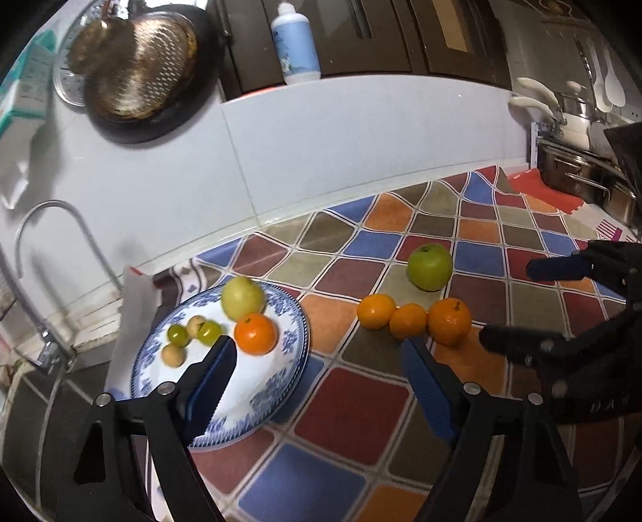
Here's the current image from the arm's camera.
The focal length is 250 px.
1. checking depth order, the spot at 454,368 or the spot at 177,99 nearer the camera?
the spot at 454,368
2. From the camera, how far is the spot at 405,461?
approximately 12.2 cm
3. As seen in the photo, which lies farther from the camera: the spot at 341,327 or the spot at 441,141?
the spot at 441,141
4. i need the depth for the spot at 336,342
approximately 22.2 cm
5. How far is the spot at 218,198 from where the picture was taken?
approximately 34.0 cm
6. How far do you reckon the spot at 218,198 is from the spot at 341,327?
approximately 26.2 cm
